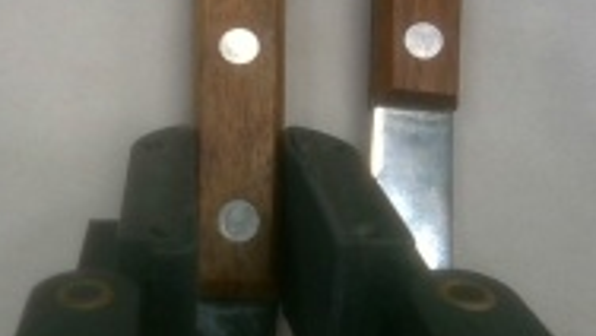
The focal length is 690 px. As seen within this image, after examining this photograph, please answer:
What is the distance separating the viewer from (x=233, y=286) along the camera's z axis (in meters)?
0.087

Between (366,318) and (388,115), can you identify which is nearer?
(366,318)

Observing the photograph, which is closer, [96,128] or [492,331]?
[492,331]

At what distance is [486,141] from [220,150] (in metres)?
0.053

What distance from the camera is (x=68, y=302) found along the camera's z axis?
0.212 feet

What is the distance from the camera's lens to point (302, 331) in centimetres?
8.2

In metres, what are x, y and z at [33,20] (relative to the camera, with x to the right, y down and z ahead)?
(-0.045, -0.025, 0.112)

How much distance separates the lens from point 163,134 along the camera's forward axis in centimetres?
9.7

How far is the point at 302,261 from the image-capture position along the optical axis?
0.082 metres

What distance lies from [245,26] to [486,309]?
4.4 cm

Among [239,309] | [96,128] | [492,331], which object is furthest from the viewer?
[96,128]

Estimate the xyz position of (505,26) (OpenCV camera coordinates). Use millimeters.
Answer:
(35, -25, 126)

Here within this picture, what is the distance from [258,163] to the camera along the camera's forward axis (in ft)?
0.291

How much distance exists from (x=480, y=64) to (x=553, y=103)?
0.53 inches

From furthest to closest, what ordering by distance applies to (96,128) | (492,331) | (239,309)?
(96,128) > (239,309) > (492,331)

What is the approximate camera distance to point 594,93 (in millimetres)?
127

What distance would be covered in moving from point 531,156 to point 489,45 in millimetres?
20

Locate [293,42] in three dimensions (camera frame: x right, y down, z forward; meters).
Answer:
(-0.001, -0.022, 0.119)

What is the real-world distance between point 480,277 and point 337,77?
53 mm

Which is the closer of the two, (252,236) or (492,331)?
(492,331)

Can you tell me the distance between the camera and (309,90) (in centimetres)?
11.8

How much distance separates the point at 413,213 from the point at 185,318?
0.162ft

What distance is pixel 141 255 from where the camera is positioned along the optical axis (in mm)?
70
